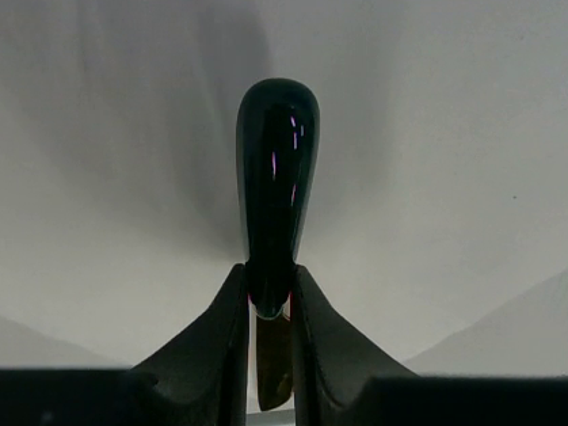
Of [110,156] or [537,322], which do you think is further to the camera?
[537,322]

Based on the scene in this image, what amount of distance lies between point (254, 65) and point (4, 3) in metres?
0.050

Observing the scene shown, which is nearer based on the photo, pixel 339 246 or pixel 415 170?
pixel 415 170

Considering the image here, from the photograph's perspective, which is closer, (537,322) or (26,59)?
(26,59)

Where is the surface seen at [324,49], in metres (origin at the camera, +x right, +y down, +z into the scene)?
(0.009, -0.034, 0.112)

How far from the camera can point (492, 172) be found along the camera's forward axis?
0.464 ft

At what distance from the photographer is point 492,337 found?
212mm

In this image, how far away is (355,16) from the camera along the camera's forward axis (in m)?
0.107

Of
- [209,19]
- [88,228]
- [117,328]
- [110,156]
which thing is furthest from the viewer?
[117,328]

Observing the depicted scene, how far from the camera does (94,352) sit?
20.8cm

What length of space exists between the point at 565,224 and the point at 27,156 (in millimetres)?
152

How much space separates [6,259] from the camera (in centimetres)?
16.1

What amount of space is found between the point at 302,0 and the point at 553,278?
135 mm

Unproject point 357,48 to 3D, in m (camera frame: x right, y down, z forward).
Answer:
(0.015, -0.035, 0.112)

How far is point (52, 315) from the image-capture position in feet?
0.612

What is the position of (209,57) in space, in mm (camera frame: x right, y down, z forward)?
(-16, -33, 112)

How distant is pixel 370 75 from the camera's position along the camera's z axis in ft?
0.384

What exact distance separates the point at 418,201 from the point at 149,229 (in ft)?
0.251

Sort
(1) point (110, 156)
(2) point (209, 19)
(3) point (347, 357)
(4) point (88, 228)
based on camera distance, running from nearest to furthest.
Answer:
(3) point (347, 357), (2) point (209, 19), (1) point (110, 156), (4) point (88, 228)

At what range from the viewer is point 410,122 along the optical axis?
12.8 centimetres

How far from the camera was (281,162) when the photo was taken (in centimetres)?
10.3

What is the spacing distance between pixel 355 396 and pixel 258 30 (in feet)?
0.275

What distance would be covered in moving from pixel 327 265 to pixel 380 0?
0.288 ft
